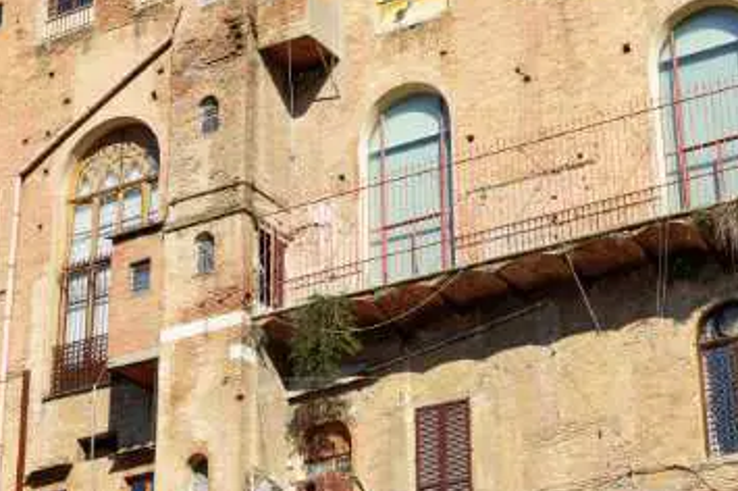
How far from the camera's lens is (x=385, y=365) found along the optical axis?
2414 cm

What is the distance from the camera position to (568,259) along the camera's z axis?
2257 centimetres

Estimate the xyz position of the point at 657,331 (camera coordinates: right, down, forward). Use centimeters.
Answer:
(332, 99, 2228)

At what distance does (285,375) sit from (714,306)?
5819mm

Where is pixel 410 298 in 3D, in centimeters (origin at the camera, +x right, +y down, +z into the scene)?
(51, 65, 2368)

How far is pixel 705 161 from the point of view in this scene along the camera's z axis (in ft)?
75.9

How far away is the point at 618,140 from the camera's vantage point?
77.4 feet

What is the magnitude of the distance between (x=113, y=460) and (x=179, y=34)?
607cm

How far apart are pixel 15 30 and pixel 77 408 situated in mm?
6887

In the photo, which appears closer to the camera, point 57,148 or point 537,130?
point 537,130

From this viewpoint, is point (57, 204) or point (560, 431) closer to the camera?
point (560, 431)

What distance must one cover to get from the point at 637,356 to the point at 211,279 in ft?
19.4

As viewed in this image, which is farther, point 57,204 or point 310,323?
point 57,204

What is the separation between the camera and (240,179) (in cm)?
2535

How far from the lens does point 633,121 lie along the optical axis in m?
23.6

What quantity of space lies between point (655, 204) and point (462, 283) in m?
2.49

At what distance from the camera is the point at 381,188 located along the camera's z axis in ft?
83.8

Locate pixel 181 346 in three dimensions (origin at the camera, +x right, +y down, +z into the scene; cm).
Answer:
(-242, 130, 2487)

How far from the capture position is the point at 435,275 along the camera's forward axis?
76.3ft

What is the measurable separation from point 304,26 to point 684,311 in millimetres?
6990

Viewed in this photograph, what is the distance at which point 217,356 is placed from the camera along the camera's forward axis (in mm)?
24528
